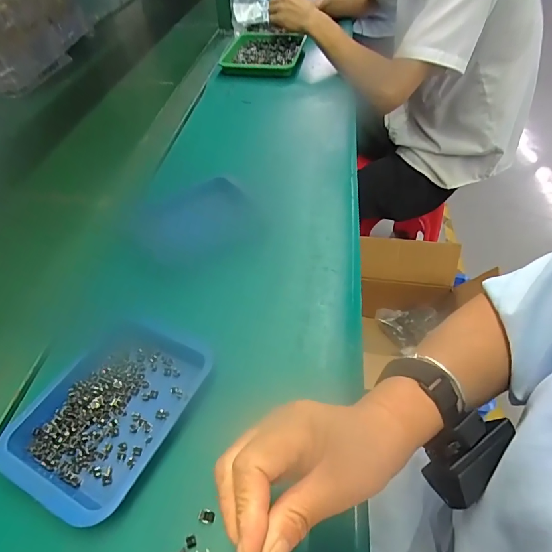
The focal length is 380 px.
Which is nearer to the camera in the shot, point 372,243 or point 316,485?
point 316,485

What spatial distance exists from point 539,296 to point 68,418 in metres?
0.384

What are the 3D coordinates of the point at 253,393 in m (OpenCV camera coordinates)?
(-0.021, 0.110, 0.355)

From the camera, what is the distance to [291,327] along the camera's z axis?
0.387 metres

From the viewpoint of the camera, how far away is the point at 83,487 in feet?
0.939

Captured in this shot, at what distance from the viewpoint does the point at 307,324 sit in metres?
0.386

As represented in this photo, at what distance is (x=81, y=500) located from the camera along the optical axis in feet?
0.918

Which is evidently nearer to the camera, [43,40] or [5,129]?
[43,40]

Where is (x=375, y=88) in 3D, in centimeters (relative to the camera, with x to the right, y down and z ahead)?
(19.9, -37.4, 75.5)

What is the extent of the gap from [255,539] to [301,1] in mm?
961

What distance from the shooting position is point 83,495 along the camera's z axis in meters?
0.282

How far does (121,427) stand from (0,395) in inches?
4.71

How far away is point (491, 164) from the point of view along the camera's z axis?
923 millimetres

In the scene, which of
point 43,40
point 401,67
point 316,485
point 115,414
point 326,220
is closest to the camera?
point 316,485

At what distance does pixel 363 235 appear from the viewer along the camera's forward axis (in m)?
1.099

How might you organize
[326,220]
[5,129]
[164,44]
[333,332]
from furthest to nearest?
1. [164,44]
2. [5,129]
3. [326,220]
4. [333,332]

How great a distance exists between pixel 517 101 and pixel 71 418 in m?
1.036

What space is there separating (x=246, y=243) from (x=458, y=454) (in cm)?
32.1

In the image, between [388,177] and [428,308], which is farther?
[428,308]

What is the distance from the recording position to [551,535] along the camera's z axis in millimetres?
202

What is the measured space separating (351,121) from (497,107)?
1.415 ft

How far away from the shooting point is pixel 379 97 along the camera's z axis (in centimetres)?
77.5

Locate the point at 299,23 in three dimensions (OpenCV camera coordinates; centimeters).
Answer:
(5.0, -53.9, 80.8)
